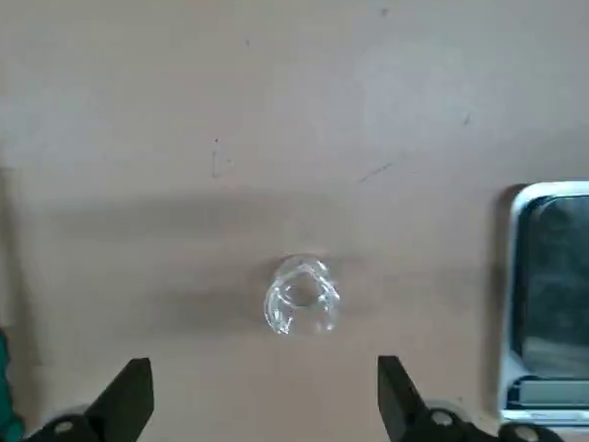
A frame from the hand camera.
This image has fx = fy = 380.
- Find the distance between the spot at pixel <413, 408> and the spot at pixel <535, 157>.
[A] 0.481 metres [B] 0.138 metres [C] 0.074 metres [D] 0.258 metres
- [D]
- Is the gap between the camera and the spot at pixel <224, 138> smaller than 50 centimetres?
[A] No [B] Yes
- [B]
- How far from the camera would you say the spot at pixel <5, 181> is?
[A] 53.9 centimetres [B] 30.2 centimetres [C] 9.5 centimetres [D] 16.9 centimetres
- [B]
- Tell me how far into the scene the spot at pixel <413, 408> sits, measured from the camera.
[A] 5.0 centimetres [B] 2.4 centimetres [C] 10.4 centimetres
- [C]
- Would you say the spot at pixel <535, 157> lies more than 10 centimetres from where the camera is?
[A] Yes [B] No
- [A]
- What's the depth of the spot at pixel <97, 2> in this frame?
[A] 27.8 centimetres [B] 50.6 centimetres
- [A]
